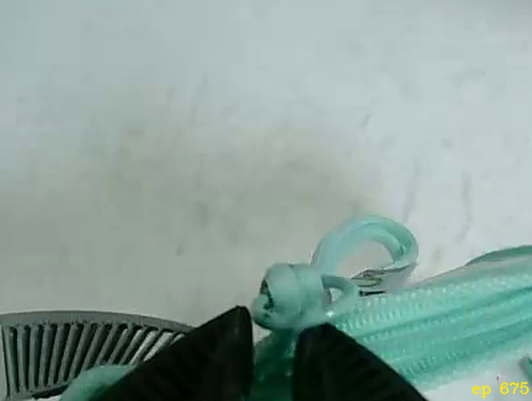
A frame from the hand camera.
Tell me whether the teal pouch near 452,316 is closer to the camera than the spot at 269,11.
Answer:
Yes
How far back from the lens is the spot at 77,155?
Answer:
14.9 inches
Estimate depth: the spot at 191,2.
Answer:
15.9 inches
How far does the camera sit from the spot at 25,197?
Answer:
14.8 inches
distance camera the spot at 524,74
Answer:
14.2 inches
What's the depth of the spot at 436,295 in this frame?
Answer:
6.2 inches
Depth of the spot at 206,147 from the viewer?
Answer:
14.6 inches
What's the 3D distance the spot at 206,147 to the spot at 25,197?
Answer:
4.5 inches
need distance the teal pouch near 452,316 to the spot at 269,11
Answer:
11.2 inches
